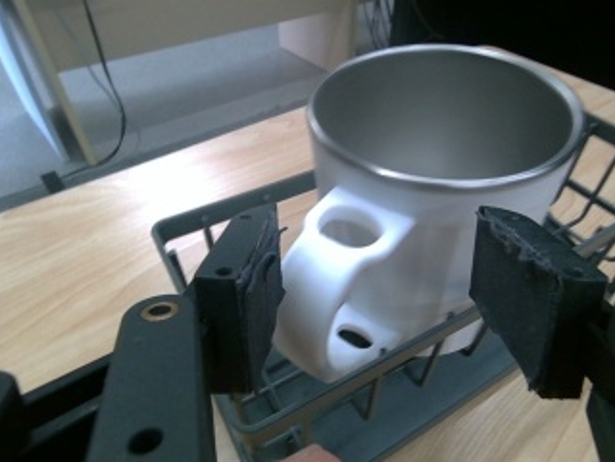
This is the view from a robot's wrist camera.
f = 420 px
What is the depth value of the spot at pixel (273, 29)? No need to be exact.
It's roughly 257 cm from the lens.
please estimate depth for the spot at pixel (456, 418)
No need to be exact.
21 cm from the camera.
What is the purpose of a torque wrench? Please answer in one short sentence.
A torque wrench is used to tighten fasteners to a specified torque.
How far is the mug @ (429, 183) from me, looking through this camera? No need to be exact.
Roughly 11 cm from the viewpoint.
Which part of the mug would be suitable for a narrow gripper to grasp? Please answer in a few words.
Its handle.
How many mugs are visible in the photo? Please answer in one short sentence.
There is one mug.
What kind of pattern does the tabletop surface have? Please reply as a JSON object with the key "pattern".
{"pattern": "wood grain"}
